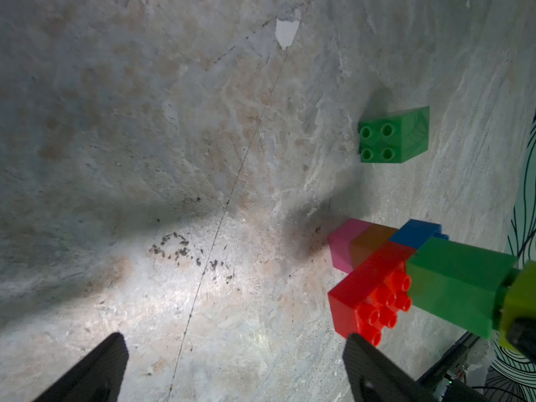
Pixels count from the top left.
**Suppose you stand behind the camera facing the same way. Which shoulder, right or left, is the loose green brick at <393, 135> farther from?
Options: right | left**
left

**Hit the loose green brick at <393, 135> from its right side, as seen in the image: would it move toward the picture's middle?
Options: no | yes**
yes

